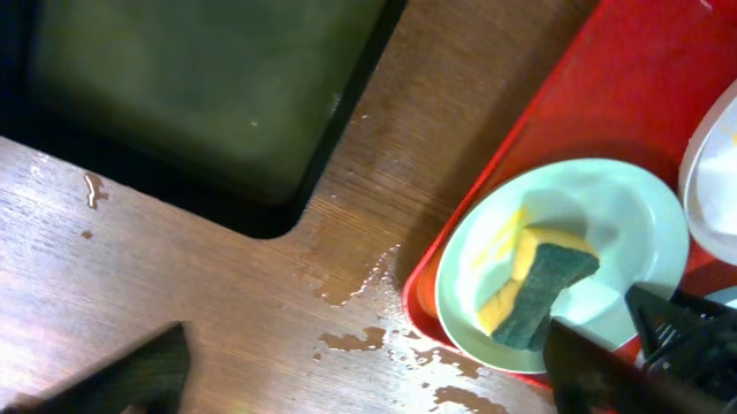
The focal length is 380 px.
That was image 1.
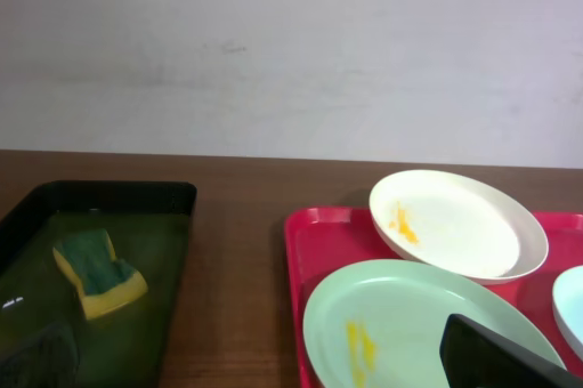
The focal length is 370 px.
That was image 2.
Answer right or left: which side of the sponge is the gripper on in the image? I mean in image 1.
Left
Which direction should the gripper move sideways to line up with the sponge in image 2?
Left
